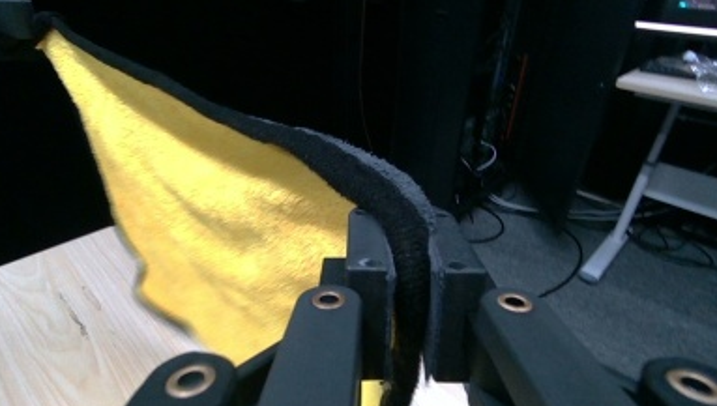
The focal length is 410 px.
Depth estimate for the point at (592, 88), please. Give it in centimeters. 144
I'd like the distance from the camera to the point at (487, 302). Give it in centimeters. 7
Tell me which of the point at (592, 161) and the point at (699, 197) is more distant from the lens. point at (592, 161)
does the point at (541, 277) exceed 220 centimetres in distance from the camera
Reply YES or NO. NO
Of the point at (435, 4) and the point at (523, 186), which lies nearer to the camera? point at (435, 4)
